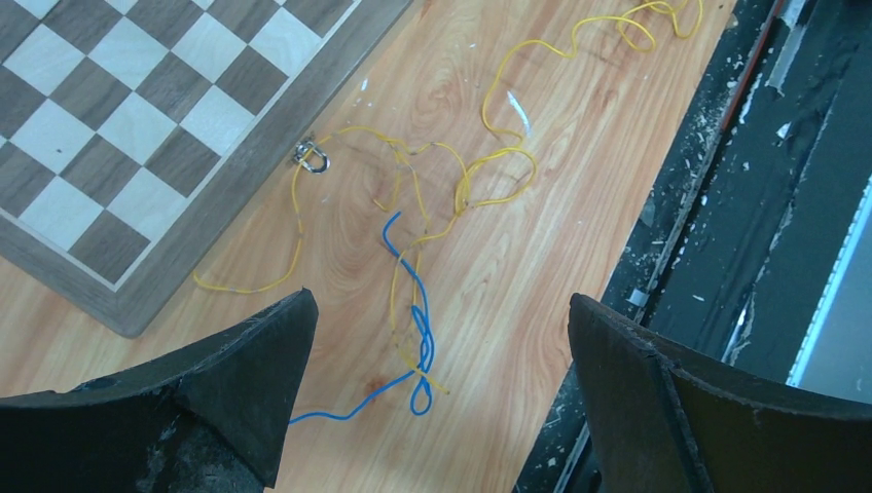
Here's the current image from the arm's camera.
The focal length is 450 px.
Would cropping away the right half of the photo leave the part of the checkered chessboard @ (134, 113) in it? yes
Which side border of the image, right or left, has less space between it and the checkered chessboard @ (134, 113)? left
